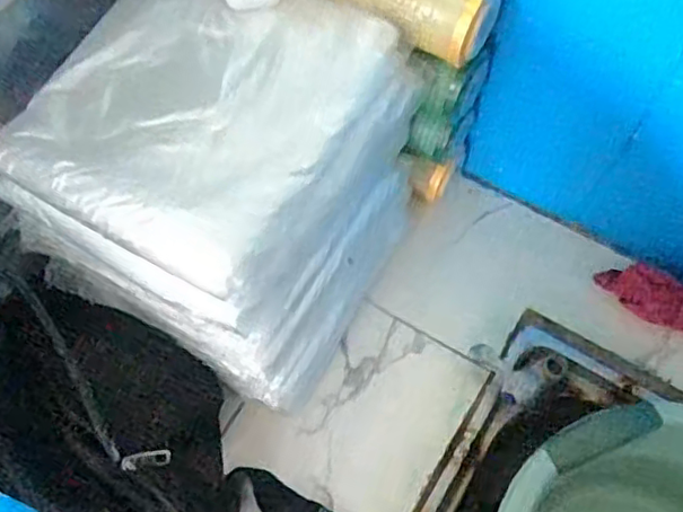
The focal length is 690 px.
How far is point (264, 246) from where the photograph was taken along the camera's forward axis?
47.9 centimetres

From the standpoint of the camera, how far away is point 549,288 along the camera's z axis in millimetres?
697

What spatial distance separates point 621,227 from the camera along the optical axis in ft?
2.23

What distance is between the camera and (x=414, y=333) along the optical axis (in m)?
0.69

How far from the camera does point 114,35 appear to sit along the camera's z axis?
516mm

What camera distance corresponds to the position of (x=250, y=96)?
1.643 feet

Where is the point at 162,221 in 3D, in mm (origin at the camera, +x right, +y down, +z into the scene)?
(-123, -24, 479)

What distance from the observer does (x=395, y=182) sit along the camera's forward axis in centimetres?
64.3

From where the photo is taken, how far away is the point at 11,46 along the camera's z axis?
572 millimetres

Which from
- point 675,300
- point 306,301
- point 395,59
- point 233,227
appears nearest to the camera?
point 233,227

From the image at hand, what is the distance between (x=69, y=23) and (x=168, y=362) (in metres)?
0.32

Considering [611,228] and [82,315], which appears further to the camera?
[611,228]

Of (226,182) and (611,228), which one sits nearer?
(226,182)

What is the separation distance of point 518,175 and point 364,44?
284 millimetres

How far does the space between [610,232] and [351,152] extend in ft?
1.03

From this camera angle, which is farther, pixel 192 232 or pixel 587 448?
pixel 587 448

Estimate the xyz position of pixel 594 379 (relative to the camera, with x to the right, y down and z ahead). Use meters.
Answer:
(0.249, 0.122, 0.674)

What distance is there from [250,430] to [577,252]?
37.1 centimetres

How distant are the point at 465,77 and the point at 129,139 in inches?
10.63

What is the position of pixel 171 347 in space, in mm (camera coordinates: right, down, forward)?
(-157, 85, 643)

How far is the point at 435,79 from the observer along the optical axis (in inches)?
22.60

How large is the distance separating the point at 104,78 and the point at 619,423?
506 millimetres

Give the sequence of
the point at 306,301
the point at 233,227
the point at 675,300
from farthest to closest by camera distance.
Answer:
the point at 675,300
the point at 306,301
the point at 233,227
